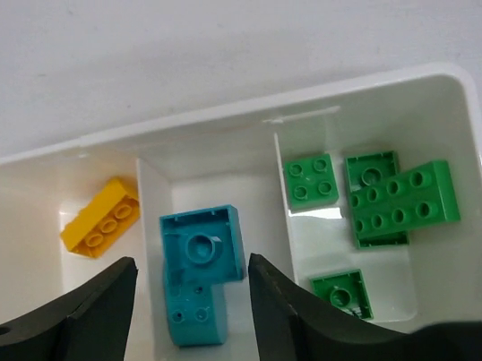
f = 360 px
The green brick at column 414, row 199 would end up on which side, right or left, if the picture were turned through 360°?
right
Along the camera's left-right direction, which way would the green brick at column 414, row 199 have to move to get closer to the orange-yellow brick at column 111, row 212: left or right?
left
